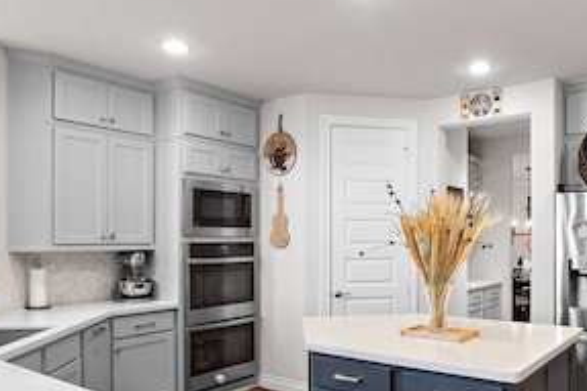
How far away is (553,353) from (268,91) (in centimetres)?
327

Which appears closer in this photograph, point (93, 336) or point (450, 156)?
point (93, 336)

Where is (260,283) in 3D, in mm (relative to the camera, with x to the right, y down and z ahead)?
(-245, 792, 4789)

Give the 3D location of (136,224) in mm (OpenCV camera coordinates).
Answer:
(-1143, 242, 4385)

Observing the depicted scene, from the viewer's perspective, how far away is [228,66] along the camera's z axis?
4.06 m

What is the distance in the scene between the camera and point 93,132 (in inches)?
167

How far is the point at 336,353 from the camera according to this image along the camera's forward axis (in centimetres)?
229

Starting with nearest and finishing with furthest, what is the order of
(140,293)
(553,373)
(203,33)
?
(553,373) < (203,33) < (140,293)

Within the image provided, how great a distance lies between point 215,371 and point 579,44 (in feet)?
11.9

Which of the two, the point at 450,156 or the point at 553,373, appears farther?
the point at 450,156

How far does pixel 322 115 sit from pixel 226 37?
128 cm

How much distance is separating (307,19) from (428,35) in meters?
0.73

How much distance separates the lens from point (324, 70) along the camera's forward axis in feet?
13.2

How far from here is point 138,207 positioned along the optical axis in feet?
14.5

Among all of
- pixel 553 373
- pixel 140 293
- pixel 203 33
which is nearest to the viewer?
pixel 553 373

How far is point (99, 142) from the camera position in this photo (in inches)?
167

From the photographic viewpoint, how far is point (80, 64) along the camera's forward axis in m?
4.18

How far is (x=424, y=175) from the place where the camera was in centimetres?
450

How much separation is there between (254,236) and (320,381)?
8.26 feet

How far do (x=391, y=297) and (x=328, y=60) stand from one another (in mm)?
1994

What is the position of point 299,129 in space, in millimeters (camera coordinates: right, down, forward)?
(98, -535, 4606)

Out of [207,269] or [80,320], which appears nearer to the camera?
[80,320]

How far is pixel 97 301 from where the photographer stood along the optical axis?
173 inches
